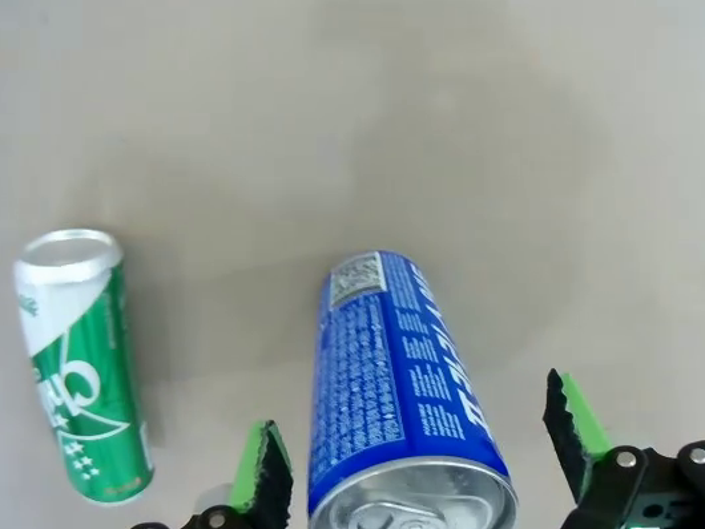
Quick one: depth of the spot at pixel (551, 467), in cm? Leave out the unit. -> 28.0
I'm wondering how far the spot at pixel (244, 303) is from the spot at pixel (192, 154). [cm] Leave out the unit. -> 7.4
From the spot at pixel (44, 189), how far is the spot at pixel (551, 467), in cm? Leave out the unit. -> 34.0
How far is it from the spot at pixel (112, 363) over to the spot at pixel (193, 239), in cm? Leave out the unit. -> 6.8
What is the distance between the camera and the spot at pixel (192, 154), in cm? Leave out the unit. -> 20.0
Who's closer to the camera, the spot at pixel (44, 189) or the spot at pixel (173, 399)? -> spot at pixel (44, 189)
